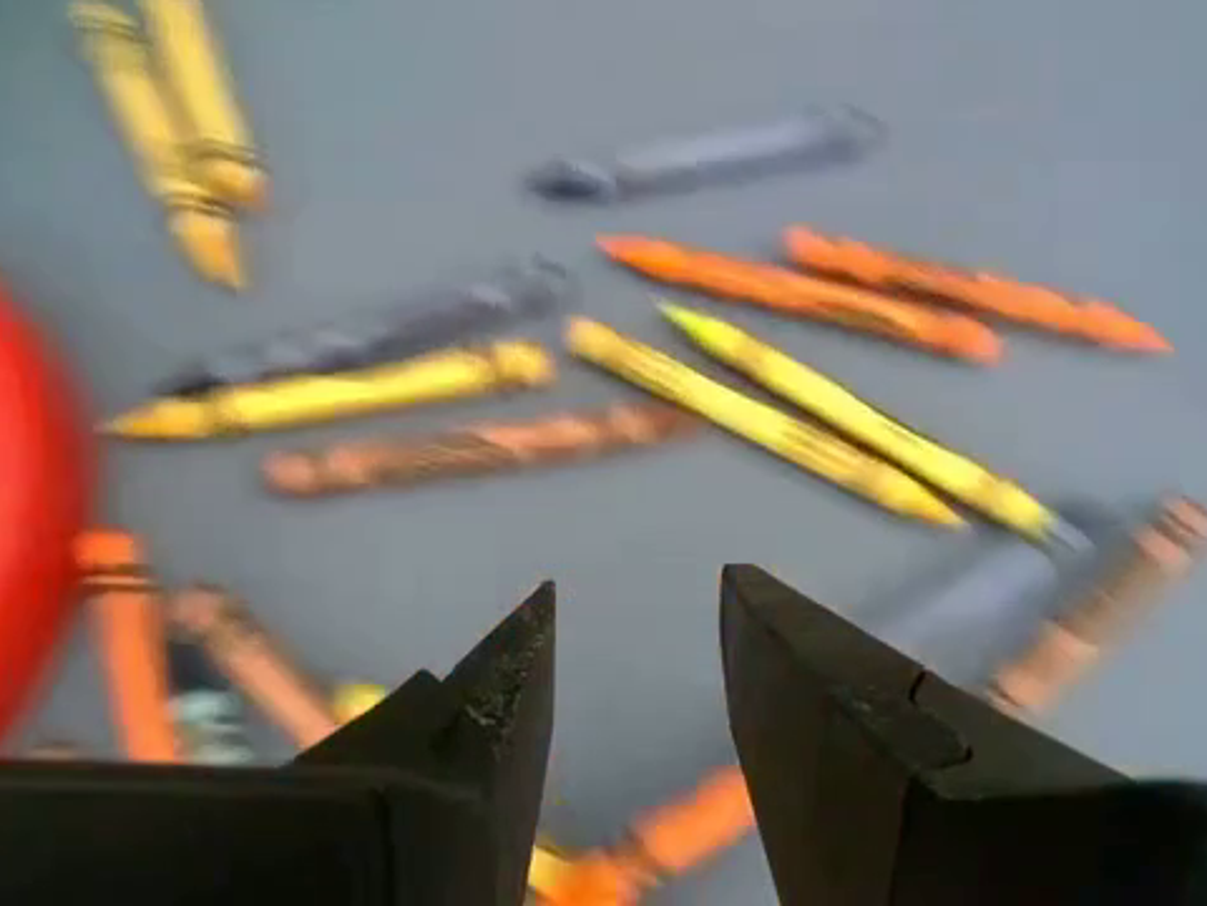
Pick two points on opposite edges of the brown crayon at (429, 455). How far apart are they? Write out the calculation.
True size ~ 9.3 cm
Opposite edges: (266, 478), (695, 418)
Size in the image = sqrt((695 - 266)**2 + (478 - 418)**2) = 433 px
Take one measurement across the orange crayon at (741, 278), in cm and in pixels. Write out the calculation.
True size ~ 10.1 cm
Opposite edges: (599, 241), (1003, 347)
Size in the image = sqrt((1003 - 599)**2 + (347 - 241)**2) = 418 px
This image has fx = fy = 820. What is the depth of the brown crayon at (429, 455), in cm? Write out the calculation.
Distance from the camera = focal length * true size / size in the image = 820 * 9.3 / 433 = 17.6 cm
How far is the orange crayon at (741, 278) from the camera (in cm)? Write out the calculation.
Distance from the camera = focal length * true size / size in the image = 820 * 10.1 / 418 = 19.8 cm
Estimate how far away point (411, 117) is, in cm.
20.9
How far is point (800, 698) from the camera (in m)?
0.077
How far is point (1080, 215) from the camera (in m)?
0.213
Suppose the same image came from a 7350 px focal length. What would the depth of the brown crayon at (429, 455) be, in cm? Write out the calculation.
Distance from the camera = focal length * true size / size in the image = 7350 * 9.3 / 433 = 157.9 cm
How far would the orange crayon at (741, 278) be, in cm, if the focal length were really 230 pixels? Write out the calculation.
Distance from the camera = focal length * true size / size in the image = 230 * 10.1 / 418 = 5.6 cm
